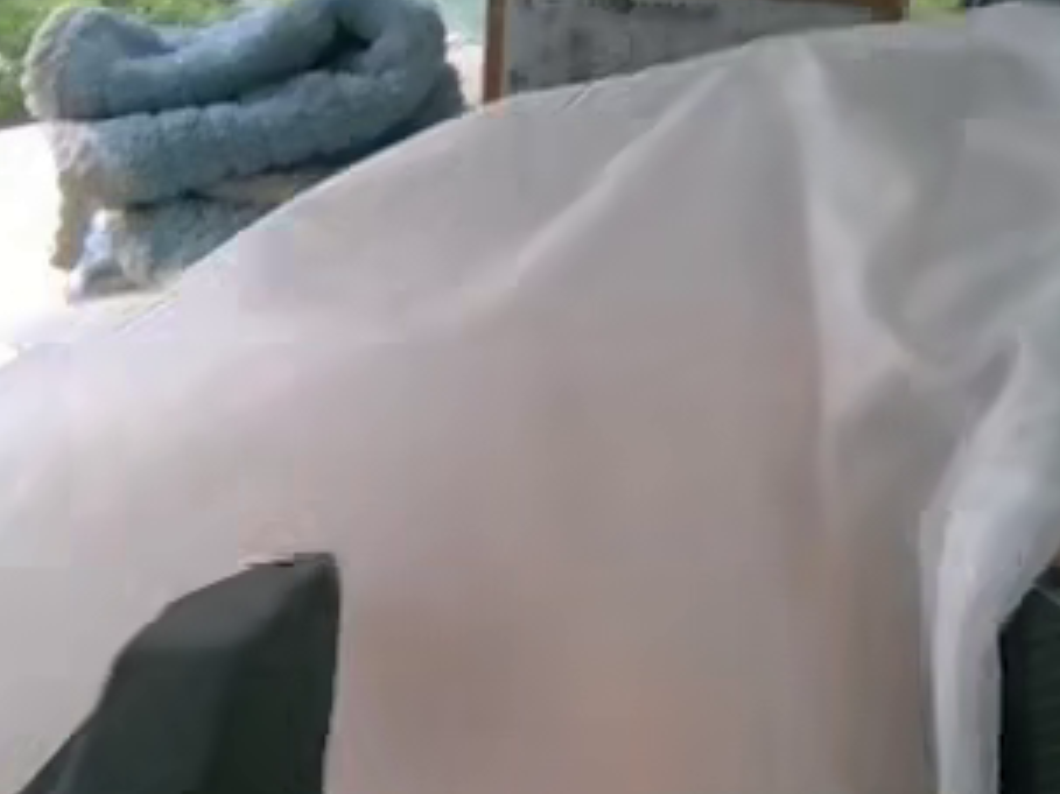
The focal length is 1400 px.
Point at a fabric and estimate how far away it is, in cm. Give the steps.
Pixel: (173, 117)
Endpoints: (58, 154), (457, 78)
Size in the image = sqrt((457 - 58)**2 + (154 - 78)**2) = 406 px
Real size ~ 11.3 cm
Distance = focal length * real size / size in the image = 1400 * 11.3 / 406 = 39.0 cm
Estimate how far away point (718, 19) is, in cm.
43.9
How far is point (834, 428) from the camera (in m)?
0.126
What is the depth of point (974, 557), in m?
0.095
